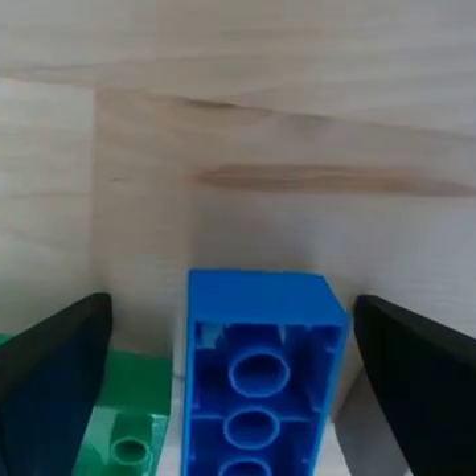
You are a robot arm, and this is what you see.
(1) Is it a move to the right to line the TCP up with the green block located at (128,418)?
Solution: Nope
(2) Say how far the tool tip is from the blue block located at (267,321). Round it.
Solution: 3 centimetres from the fingertips.
